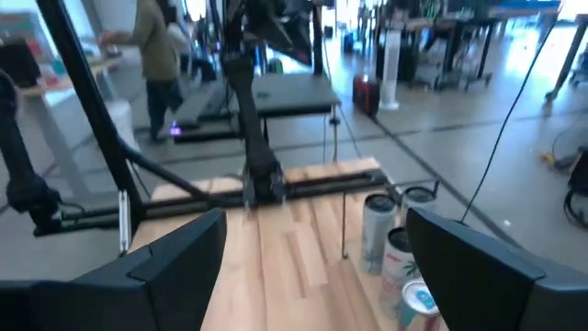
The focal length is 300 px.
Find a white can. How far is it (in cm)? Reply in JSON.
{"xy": [399, 269], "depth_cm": 44.4}
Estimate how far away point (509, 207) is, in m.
2.081
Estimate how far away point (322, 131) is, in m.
3.470
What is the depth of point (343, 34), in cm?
472.6
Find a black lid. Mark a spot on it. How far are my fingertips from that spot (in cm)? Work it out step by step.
Where the fingertips would meet: pixel (320, 218), depth ≈ 10.9 cm
Black lid: pixel (380, 203), depth ≈ 53.0 cm
Forward = object depth - fingertip depth = 53.0 - 10.9 = 42.1 cm
Right of the fingertips ≈ 14.8 cm
Down from the fingertips ≈ 4.5 cm
Total distance = sqrt(forward^2 + right^2 + down^2) = sqrt(42.1^2 + 14.8^2 + 4.5^2) = 44.9 cm
